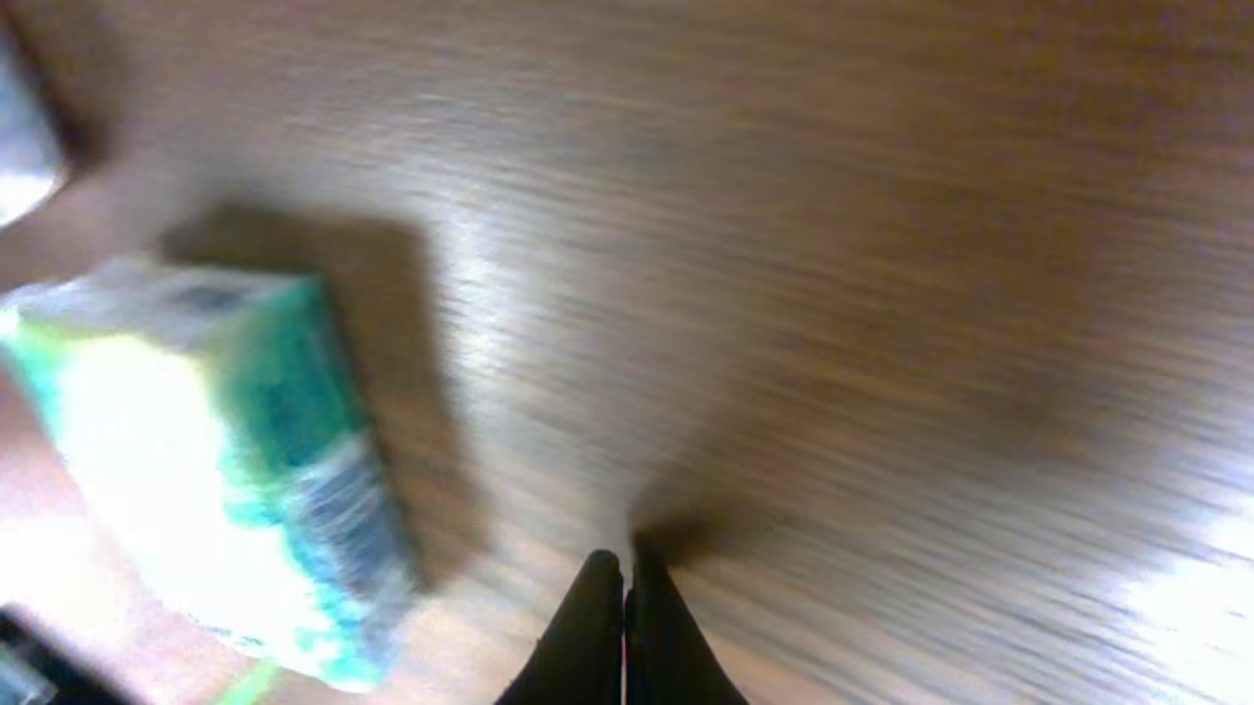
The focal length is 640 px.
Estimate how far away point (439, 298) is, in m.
0.087
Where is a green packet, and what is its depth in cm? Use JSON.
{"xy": [181, 365], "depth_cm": 8.2}
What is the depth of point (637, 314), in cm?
7.3
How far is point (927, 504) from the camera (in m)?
0.067
